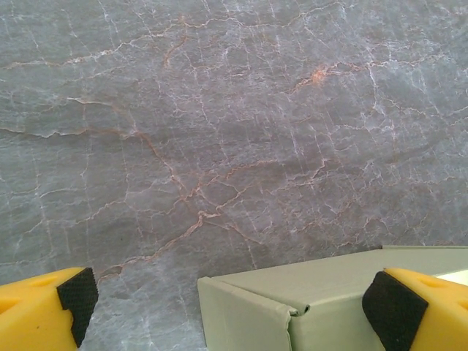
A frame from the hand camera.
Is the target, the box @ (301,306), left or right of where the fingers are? Right for the box @ (301,306).
